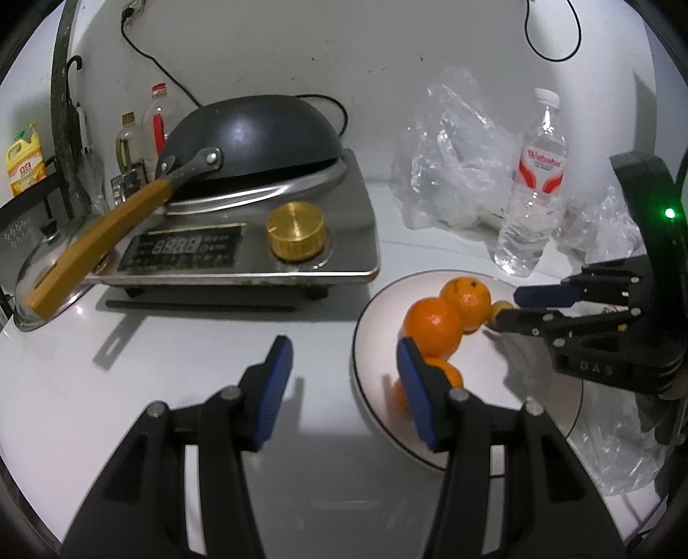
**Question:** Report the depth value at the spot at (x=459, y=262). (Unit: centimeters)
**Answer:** I'd say 29.7 cm.

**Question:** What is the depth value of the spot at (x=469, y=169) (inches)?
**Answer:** That's 11.2 in.

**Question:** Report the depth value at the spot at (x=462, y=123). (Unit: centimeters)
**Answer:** 26.4 cm from the camera.

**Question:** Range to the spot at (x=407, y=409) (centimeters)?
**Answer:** Its depth is about 13.0 cm.

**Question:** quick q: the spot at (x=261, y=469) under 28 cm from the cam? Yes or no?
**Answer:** yes

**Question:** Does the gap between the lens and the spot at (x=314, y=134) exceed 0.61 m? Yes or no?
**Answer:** no

